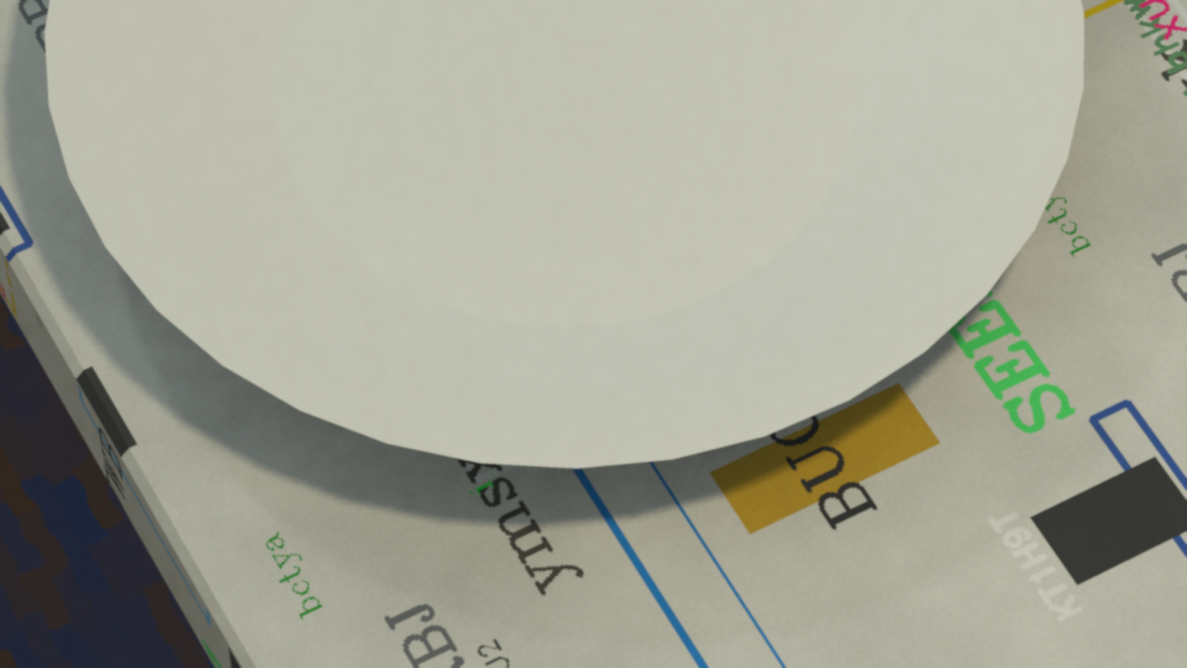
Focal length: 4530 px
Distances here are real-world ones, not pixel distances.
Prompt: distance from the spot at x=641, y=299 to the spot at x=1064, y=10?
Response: 10.8cm

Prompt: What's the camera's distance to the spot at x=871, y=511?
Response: 90.6cm

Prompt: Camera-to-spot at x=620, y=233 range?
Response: 93.7cm

